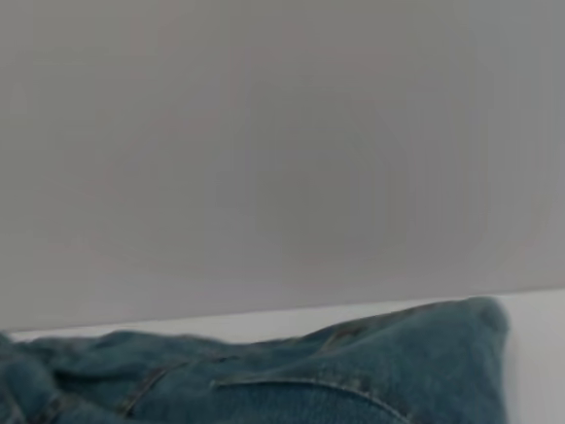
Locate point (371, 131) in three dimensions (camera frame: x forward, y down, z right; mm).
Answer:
(352, -48, 54)

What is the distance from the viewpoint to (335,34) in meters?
0.335

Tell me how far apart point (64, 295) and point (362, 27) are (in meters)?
0.326

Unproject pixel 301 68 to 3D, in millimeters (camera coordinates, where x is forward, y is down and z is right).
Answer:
(349, -85, 12)

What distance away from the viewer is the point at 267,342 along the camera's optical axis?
1.256 feet

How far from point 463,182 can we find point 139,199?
0.225 meters

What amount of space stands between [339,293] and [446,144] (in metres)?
0.131

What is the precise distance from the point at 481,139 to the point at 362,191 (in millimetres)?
78

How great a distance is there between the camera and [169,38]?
36.9 centimetres

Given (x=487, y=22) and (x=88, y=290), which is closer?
(x=487, y=22)

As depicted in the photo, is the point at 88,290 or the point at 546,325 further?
the point at 88,290

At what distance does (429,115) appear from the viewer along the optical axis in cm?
33.8

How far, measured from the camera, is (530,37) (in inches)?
11.99

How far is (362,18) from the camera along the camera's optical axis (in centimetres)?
32.7

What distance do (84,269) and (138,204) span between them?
8.7cm

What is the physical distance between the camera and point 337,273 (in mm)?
405

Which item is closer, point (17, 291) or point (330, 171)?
point (330, 171)

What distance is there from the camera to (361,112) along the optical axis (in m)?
0.349

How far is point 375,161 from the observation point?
0.360 m

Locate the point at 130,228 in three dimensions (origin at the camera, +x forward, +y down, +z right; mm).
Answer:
(441, 12, -113)

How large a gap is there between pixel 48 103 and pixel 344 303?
0.251m
